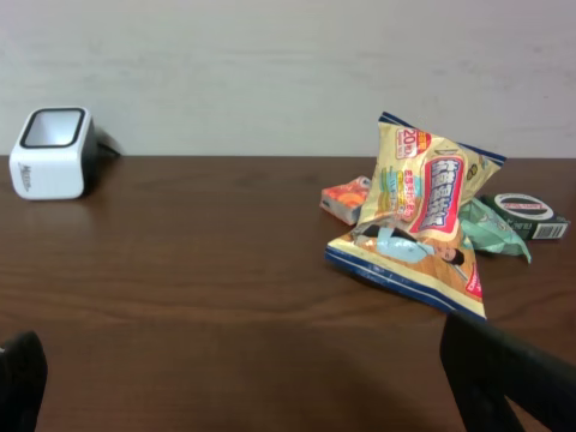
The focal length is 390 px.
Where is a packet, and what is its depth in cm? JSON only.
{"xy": [490, 233], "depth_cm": 37.7}
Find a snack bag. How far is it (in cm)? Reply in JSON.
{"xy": [407, 247], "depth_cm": 32.4}
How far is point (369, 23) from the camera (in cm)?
51.5
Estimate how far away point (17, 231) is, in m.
0.44
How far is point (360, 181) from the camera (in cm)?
47.5
